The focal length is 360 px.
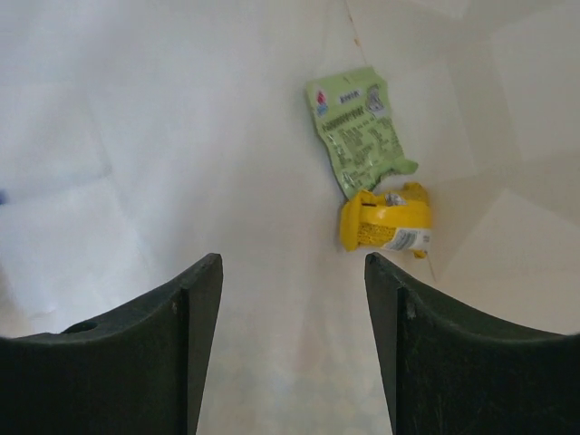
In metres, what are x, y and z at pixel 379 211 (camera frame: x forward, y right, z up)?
(0.249, 0.058, 0.007)

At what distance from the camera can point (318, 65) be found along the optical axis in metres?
0.270

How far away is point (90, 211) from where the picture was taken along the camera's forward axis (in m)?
0.187

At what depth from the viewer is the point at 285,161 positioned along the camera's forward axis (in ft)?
0.818

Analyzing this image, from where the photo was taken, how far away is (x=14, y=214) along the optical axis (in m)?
0.171

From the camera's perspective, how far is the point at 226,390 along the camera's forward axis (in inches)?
8.61

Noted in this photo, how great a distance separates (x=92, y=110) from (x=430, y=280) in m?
0.287

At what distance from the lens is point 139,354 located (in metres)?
0.071

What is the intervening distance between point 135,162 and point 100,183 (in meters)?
0.022

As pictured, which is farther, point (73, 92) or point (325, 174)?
point (325, 174)

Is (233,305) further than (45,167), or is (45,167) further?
(233,305)

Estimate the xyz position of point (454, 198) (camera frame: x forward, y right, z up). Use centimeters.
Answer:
(34.6, 15.5, 2.4)

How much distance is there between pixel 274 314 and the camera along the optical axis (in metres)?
0.238

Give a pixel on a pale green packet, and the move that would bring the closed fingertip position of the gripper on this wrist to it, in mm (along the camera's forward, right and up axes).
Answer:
(358, 136), offset (127, 50, 83)

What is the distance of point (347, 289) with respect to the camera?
0.888ft

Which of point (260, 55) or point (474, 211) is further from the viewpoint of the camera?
point (474, 211)

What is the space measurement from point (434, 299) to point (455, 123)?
311 millimetres

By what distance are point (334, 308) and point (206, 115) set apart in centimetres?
16.1

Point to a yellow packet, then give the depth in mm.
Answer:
(385, 217), 249 mm
